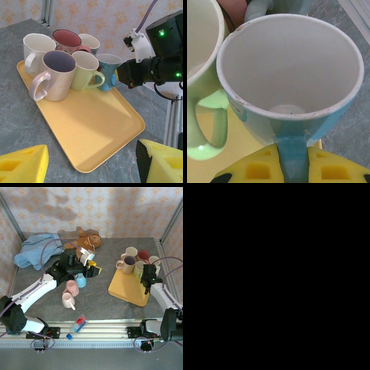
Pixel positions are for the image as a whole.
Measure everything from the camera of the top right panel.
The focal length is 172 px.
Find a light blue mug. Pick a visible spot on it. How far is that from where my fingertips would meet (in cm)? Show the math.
Where the fingertips would meet: at (298, 155), depth ~ 9.3 cm
Light blue mug: at (287, 70), depth ~ 14.1 cm
Ahead = object depth - fingertip depth = 14.1 - 9.3 = 4.8 cm
Right of the fingertips ~ -0.9 cm
Down from the fingertips ~ -5.2 cm
Straight-line distance = sqrt(ahead**2 + right**2 + down**2) = sqrt(4.8**2 + (-0.9)**2 + (-5.2)**2) = 7.1 cm
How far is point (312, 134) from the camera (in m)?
0.091
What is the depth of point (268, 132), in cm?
8.6
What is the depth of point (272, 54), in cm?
12.9
